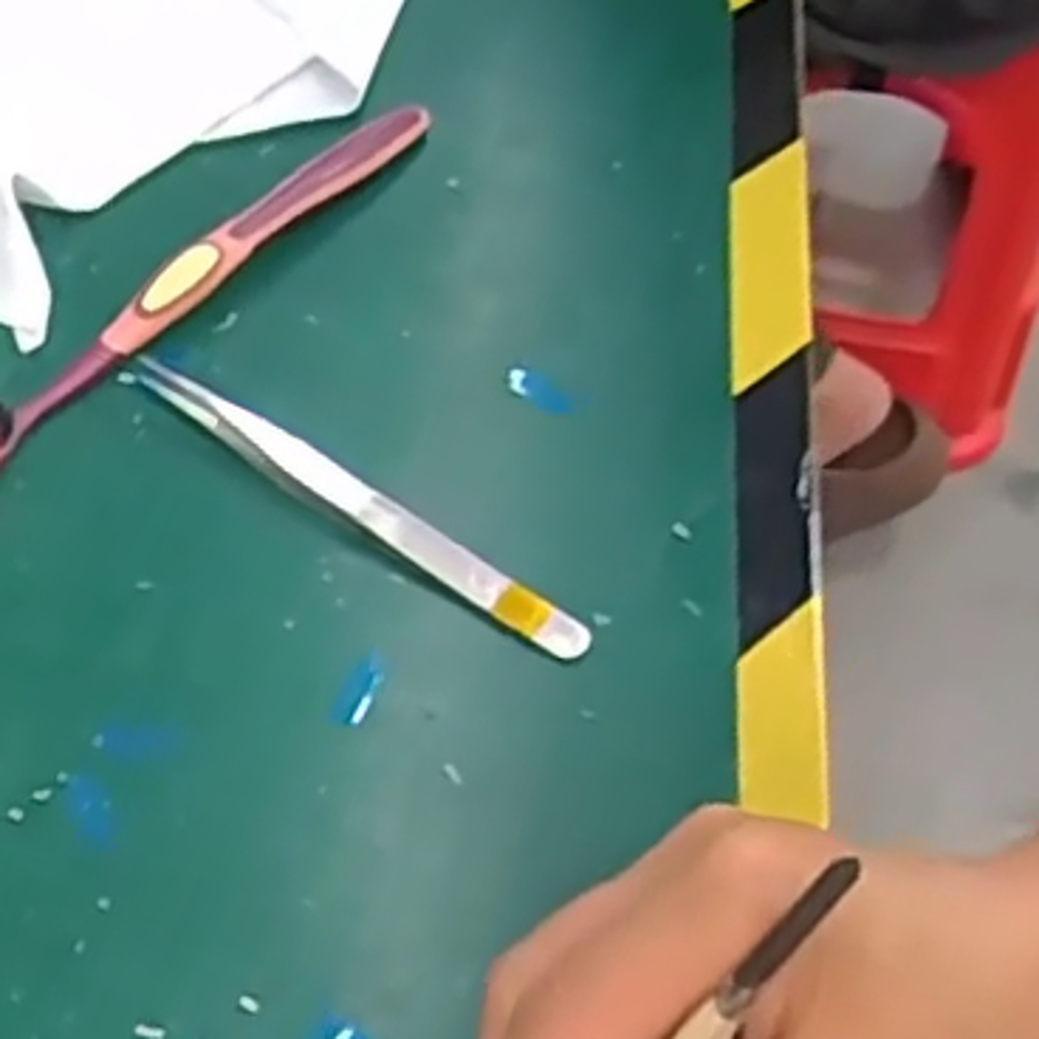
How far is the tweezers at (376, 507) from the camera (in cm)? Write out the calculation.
Opposite edges: (136, 363), (587, 652)
Real size parallel to the image plane ≈ 12.7 cm
Size in pixels = √((587 − 136)² + (652 − 363)²) = 536 px
Focal length ≈ 1580 px
Distance from the camera = focal length × real size ÷ size in pixels = 1580 × 12.7 ÷ 536 = 37.4 cm
